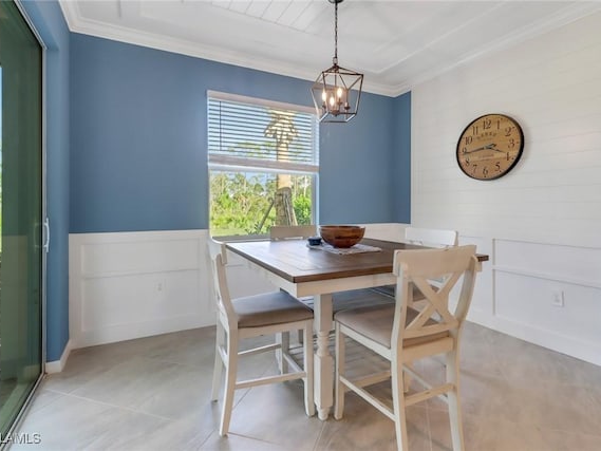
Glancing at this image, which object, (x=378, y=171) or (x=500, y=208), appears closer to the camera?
(x=500, y=208)

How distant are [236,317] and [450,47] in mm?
3048

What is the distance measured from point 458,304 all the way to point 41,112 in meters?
2.76

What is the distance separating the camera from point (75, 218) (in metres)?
2.65

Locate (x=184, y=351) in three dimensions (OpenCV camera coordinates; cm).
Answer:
(-91, 99, 260)

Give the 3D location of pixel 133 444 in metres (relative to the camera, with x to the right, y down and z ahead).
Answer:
(-0.79, 1.04, 1.58)

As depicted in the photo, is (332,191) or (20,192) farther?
(332,191)

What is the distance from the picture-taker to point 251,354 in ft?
6.40

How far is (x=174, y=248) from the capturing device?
300 centimetres

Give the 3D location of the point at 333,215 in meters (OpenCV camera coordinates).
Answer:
(0.38, -0.11, 3.77)

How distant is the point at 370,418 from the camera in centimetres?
175

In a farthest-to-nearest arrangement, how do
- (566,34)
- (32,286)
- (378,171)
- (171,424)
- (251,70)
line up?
(378,171) → (251,70) → (566,34) → (32,286) → (171,424)

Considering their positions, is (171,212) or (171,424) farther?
(171,212)

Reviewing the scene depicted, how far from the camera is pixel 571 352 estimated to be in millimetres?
2505

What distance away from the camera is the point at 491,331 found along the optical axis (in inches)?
119

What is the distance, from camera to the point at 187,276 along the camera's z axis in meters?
3.06

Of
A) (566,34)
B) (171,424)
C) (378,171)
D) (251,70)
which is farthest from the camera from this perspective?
(378,171)

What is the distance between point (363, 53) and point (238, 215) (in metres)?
2.01

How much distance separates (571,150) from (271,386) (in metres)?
2.79

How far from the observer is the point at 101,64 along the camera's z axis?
2.71 m

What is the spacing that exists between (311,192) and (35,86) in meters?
2.46

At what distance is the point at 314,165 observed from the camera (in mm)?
3670

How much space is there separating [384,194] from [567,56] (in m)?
2.11
